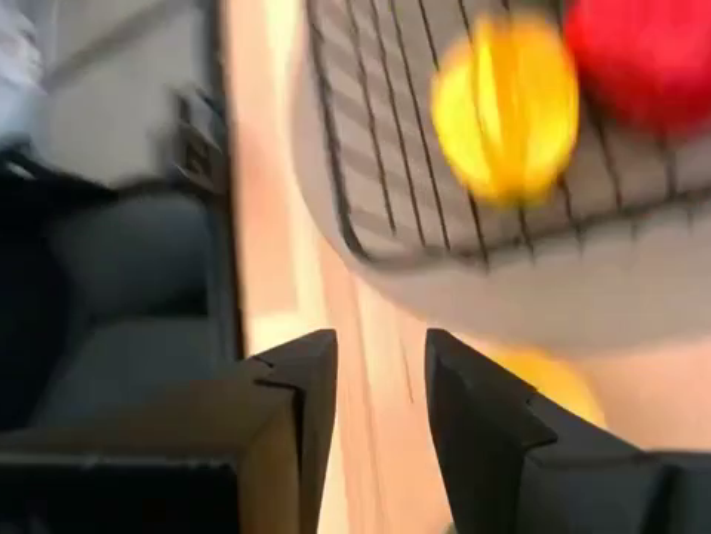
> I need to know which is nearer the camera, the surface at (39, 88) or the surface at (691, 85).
the surface at (691, 85)
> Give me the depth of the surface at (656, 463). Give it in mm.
43 mm
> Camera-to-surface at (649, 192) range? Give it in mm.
258 mm
